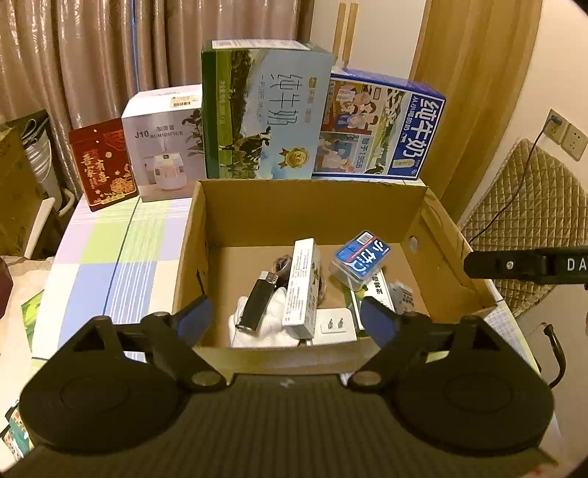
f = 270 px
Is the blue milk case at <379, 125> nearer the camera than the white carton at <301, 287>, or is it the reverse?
the white carton
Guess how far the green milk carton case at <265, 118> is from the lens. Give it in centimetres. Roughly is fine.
41 centimetres
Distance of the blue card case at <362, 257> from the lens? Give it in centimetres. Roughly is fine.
35 centimetres
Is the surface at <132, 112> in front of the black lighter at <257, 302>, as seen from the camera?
no
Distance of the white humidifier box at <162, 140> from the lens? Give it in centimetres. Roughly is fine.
39 centimetres
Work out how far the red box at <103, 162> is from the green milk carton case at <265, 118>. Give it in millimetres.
291 millimetres
